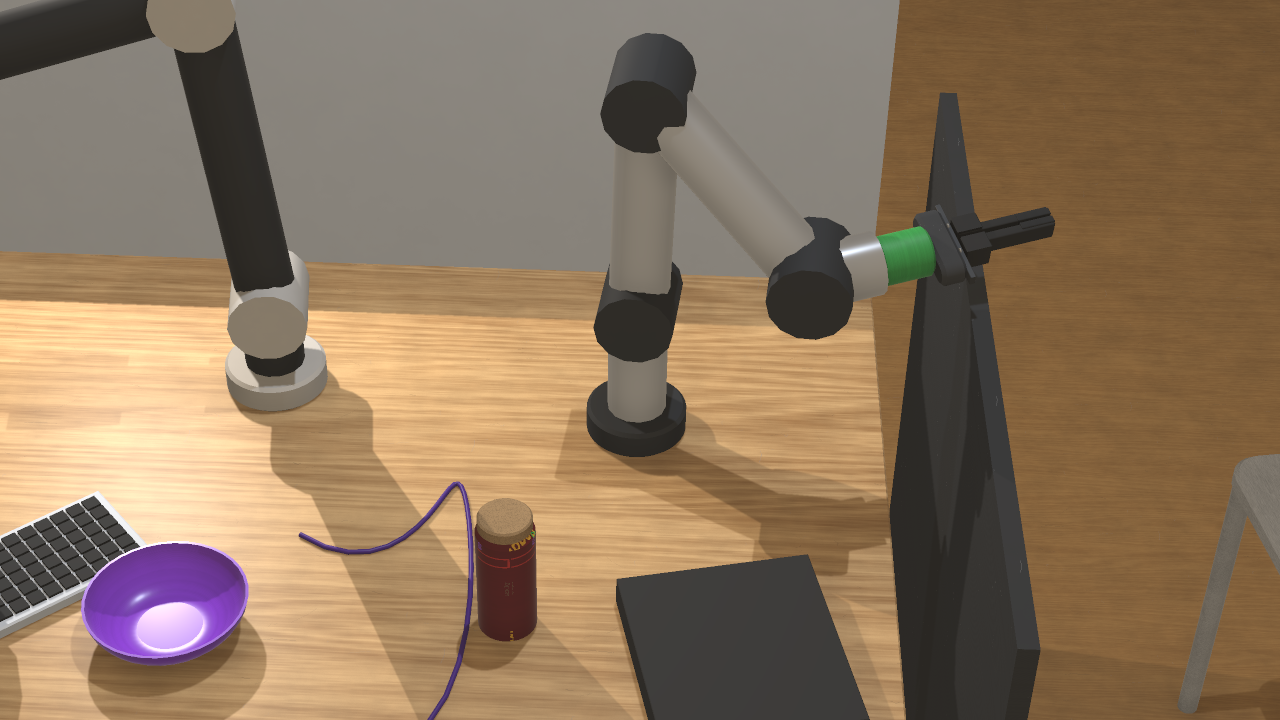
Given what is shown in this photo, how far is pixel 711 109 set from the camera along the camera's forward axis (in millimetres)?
2705

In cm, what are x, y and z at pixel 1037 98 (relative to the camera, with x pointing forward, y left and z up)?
(445.4, -81.6, 53.7)

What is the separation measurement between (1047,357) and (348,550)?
1785mm

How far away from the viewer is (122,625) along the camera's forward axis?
2246 millimetres

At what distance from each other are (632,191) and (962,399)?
41.0 cm

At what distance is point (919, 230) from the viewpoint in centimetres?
222.6

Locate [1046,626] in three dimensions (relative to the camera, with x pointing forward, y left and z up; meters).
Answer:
(3.275, -0.613, -0.402)

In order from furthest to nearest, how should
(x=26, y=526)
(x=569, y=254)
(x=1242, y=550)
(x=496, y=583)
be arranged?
(x=1242, y=550), (x=569, y=254), (x=26, y=526), (x=496, y=583)

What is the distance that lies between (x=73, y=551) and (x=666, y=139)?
0.770 metres

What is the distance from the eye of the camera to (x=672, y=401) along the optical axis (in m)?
2.498

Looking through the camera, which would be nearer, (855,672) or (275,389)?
(855,672)

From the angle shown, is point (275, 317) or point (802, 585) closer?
point (802, 585)

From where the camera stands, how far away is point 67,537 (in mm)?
2332

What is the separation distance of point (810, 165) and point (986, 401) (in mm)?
692

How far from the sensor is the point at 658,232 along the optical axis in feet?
7.573

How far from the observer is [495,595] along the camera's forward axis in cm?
219.7

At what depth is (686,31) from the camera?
2.637 meters

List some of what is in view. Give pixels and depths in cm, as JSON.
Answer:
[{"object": "bowl", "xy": [165, 602], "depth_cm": 227.5}]
